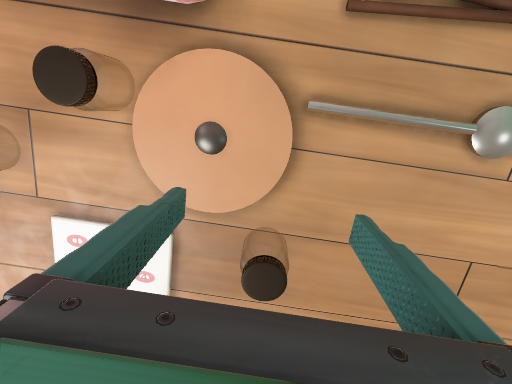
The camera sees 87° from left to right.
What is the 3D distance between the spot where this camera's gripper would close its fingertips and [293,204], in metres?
0.13

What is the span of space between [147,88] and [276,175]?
16.9cm

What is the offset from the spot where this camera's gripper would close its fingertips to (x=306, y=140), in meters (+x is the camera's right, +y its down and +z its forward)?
(0.049, -0.078, 0.104)

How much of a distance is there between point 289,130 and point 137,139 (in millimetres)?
172

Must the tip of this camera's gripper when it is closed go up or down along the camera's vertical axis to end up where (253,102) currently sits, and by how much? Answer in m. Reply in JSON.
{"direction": "up", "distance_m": 0.113}

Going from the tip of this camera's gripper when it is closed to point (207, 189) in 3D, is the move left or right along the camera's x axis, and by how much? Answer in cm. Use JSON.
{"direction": "left", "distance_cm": 6.7}

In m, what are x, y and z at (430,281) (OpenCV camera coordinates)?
(0.079, 0.041, 0.122)

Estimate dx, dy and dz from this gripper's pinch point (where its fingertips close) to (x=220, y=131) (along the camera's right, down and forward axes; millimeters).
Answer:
(-48, -83, 83)

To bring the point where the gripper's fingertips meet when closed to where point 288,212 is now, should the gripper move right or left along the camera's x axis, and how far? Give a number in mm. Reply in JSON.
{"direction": "right", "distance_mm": 31}

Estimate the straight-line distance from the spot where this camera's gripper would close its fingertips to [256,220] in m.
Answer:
0.14

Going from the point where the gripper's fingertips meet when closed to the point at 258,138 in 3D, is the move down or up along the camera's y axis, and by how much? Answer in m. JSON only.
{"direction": "up", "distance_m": 0.077}

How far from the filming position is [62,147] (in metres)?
0.33

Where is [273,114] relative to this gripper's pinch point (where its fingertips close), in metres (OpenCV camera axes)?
(0.009, -0.102, 0.082)

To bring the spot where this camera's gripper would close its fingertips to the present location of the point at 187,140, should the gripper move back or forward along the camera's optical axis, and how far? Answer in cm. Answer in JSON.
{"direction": "forward", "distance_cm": 9.1}

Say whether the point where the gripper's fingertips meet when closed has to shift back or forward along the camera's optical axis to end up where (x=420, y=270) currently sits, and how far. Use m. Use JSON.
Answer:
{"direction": "back", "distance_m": 0.076}

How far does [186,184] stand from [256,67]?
0.493 ft

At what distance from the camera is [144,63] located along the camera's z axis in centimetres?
29.5

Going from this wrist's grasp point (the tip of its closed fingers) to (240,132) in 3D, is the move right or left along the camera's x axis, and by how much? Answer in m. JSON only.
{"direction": "left", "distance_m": 0.027}

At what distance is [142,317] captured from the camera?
0.218 feet

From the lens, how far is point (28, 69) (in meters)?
0.30
